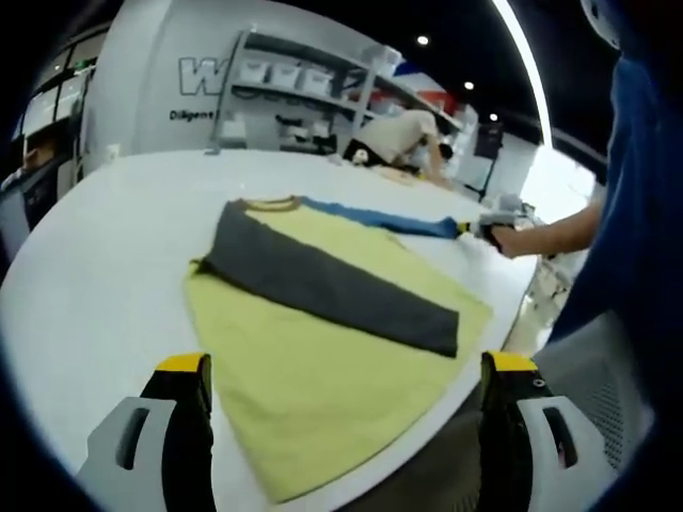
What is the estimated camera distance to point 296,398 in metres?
0.142

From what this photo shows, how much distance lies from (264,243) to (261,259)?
39 millimetres

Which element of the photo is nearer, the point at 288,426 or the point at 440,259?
the point at 288,426

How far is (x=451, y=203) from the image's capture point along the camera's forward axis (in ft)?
3.537

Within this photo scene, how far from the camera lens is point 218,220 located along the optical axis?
12.92 inches

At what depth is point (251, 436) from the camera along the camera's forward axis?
105 millimetres

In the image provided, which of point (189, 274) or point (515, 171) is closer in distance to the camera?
point (189, 274)

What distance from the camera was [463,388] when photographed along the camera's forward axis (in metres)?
0.177

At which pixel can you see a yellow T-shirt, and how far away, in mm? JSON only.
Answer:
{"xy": [320, 368], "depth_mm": 171}

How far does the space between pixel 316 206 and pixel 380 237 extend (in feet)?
0.501

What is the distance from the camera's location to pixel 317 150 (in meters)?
2.266

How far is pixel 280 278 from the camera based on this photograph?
25.1 centimetres

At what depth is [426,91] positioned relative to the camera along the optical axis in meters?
3.385

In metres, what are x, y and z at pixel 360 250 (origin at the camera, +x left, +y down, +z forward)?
(-0.022, -0.009, 0.364)

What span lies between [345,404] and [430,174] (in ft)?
5.818

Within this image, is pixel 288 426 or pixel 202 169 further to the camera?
pixel 202 169

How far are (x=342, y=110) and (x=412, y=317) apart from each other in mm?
3116

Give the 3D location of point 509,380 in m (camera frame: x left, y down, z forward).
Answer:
(-0.069, 0.052, 0.066)

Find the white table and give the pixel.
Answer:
(96, 267)
